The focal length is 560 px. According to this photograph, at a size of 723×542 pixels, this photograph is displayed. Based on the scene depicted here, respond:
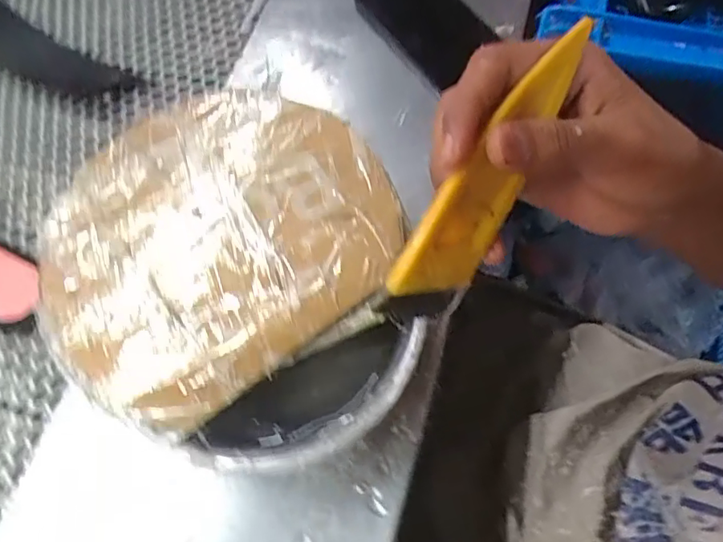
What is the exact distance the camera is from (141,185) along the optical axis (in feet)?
1.198

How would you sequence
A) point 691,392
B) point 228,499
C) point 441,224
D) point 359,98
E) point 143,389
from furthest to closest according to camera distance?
point 359,98 > point 691,392 > point 228,499 > point 143,389 > point 441,224

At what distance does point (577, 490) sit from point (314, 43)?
418mm

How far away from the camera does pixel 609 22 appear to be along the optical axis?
0.496 meters

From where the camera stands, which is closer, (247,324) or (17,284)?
(247,324)

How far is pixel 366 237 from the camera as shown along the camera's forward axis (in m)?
0.338

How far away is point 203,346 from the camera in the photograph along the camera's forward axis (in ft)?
1.046

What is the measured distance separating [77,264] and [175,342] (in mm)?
87

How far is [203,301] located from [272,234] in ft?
0.189

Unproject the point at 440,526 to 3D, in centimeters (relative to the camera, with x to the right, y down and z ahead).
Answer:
(6.6, 21.4, 46.8)

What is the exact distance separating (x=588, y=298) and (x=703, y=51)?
2.203 ft

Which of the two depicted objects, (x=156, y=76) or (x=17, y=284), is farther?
(x=156, y=76)

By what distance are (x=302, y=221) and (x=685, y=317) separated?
3.190 feet

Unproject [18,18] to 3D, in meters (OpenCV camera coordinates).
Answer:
(-0.339, -0.250, 0.552)

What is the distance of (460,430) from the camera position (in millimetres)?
498

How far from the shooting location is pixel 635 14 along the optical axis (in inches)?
19.82

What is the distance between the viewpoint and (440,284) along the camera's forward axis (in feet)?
0.754

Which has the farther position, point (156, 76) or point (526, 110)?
point (156, 76)

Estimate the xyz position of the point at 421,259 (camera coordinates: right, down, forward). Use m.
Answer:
(0.024, -0.005, 0.221)

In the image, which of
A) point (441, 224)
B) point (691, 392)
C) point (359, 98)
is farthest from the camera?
point (359, 98)

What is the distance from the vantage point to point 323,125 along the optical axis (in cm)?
37.1

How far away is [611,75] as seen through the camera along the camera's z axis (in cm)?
23.3

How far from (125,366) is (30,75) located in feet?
1.203
